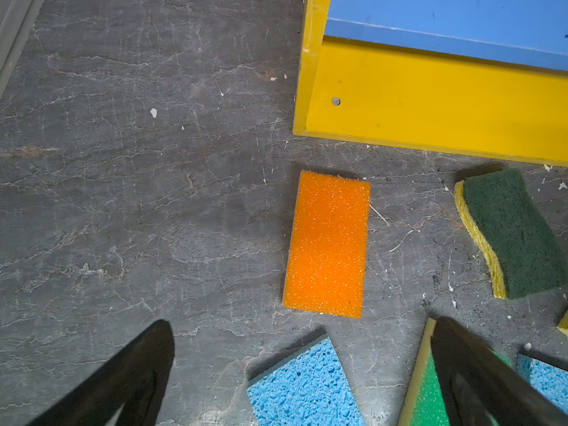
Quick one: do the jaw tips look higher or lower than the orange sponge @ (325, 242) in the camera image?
lower
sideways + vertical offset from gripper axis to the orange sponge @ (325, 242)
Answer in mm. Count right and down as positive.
[19, 64]
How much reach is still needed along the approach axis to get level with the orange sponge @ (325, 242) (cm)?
13
